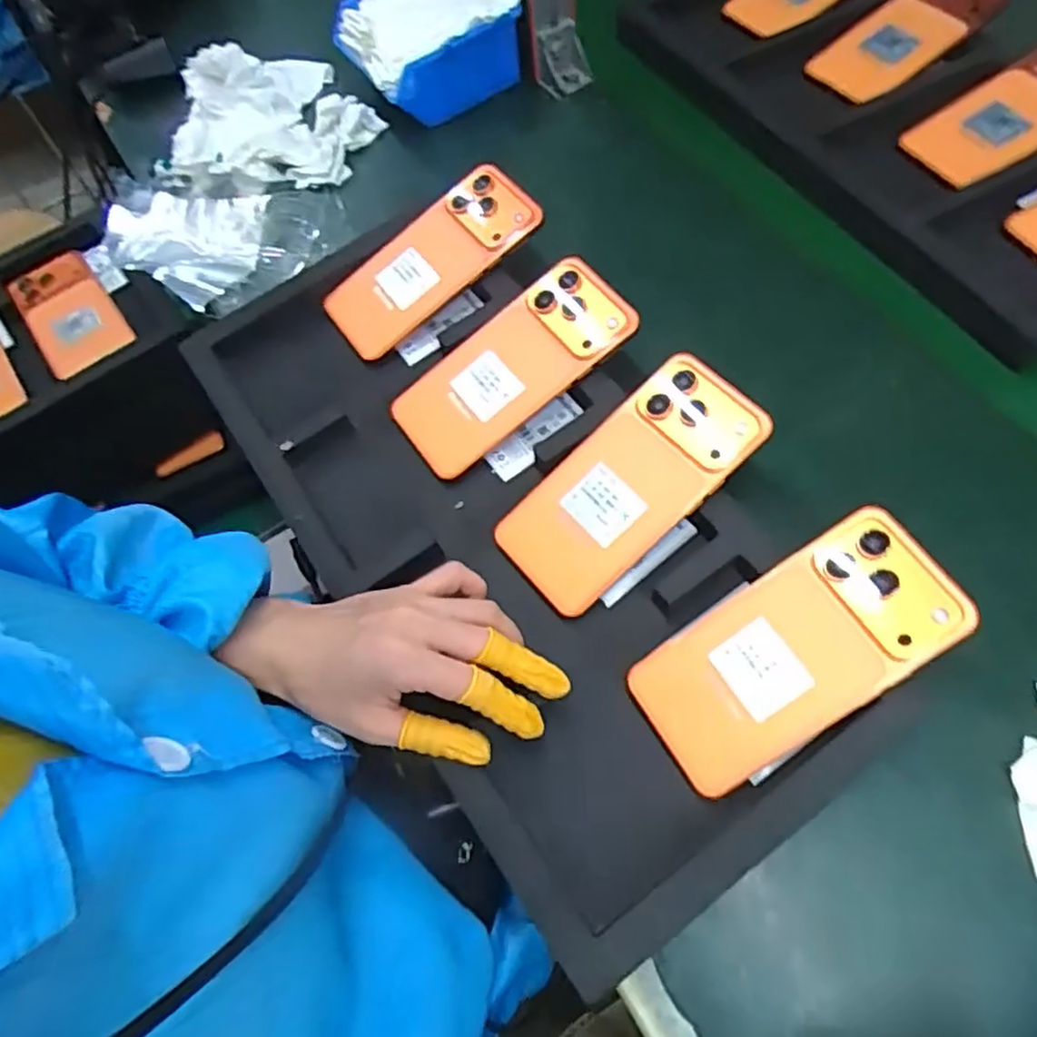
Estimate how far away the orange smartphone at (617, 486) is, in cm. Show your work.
Edge pixels: (529, 582), (732, 386)
Physical span across the view ≈ 16.9 cm
Apparent span = √((732 - 529)² + (582 - 386)²) = 282 px
Focal length ≈ 690 px
Depth = focal length · physical span / apparent span = 690 · 16.9 / 282 = 41.4 cm
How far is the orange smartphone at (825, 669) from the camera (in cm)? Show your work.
Edge pixels: (665, 745), (934, 560)
Physical span across the view ≈ 16.9 cm
Apparent span = √((934 - 665)² + (745 - 560)²) = 326 px
Depth = focal length · physical span / apparent span = 690 · 16.9 / 326 = 35.8 cm
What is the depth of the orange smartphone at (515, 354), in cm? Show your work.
Edge pixels: (417, 452), (612, 288)
Physical span across the view ≈ 17.0 cm
Apparent span = √((612 - 417)² + (452 - 288)²) = 255 px
Depth = focal length · physical span / apparent span = 690 · 17.0 / 255 = 46.0 cm
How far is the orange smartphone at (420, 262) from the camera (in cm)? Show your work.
Edge pixels: (342, 335), (519, 186)
Physical span across the view ≈ 16.9 cm
Apparent span = √((519 - 342)² + (335 - 186)²) = 231 px
Depth = focal length · physical span / apparent span = 690 · 16.9 / 231 = 50.5 cm
